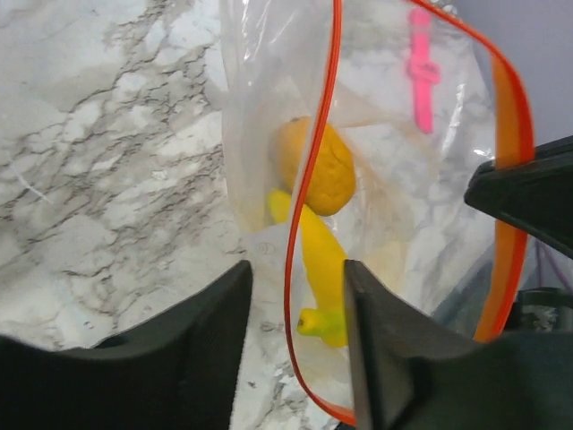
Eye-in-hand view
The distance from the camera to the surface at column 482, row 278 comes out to 0.50 meters.
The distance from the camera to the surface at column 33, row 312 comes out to 0.25 meters.
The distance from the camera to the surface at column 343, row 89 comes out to 0.41 meters.
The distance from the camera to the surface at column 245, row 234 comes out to 0.32 meters.
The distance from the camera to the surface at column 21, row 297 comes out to 0.25 meters.
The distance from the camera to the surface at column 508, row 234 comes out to 0.15 meters.
